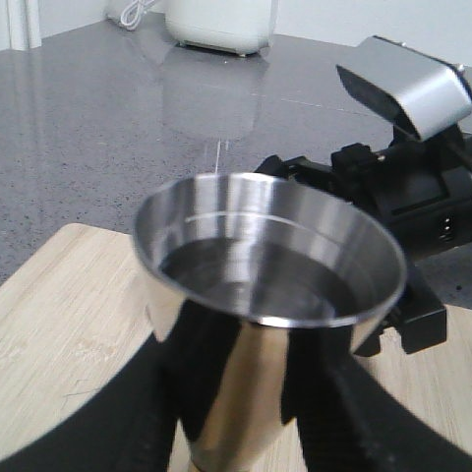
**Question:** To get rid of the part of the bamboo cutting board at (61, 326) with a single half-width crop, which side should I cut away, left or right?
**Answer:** left

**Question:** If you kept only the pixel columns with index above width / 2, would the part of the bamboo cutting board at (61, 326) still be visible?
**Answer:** no

